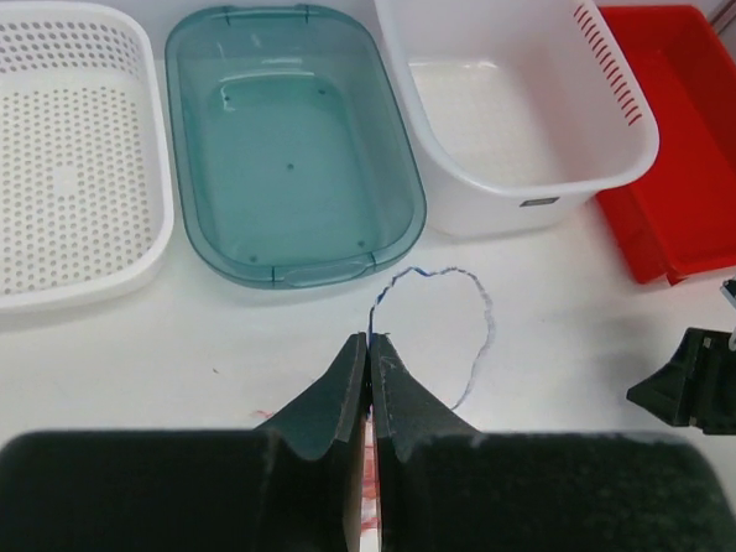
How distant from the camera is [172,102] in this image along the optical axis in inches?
20.95

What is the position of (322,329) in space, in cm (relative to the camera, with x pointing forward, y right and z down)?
(53.7, -5.5, 6.1)

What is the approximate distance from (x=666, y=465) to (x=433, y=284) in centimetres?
55.8

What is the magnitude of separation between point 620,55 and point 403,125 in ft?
0.920

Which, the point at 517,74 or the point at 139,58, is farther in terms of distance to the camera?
the point at 517,74

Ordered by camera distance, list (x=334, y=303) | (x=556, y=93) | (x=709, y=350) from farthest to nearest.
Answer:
(x=556, y=93), (x=334, y=303), (x=709, y=350)

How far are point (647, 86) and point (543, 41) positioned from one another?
0.249 meters

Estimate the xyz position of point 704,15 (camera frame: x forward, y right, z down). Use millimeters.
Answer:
(823, 565, -438)

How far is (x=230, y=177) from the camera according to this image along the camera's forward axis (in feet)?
1.962

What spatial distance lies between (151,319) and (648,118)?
1.951 ft

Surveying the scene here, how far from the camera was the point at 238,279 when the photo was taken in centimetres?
46.0

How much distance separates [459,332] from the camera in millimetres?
566

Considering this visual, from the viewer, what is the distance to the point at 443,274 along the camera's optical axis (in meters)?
0.594

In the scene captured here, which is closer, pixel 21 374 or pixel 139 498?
pixel 139 498

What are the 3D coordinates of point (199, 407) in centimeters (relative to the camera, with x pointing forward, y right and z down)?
(48.1, -17.2, 13.4)

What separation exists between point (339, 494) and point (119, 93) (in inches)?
27.40

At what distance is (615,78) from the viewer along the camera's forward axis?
23.30 inches

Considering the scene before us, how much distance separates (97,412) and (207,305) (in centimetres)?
14.7

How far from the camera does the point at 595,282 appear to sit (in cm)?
63.0

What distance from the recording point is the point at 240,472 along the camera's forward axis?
31 millimetres

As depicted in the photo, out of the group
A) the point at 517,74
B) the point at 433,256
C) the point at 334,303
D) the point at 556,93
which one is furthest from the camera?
the point at 517,74

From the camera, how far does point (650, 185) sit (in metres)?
0.712

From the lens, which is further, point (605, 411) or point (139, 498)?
point (605, 411)
